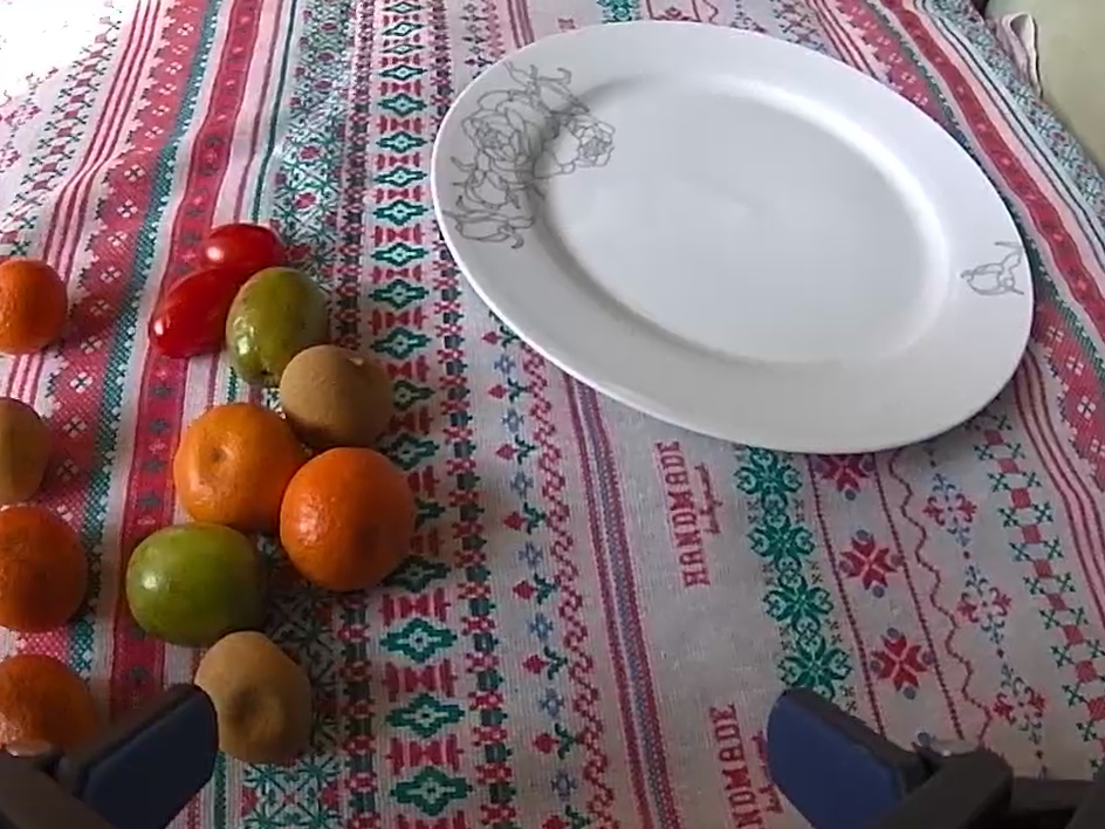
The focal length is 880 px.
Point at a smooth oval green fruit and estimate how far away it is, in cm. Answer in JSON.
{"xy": [197, 577], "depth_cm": 18.1}
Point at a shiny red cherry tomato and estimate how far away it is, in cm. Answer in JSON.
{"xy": [190, 317], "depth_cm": 23.3}
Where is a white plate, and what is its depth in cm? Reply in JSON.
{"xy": [716, 223], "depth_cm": 26.8}
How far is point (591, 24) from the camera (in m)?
0.33
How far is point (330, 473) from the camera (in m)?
0.19
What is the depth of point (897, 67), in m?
0.32
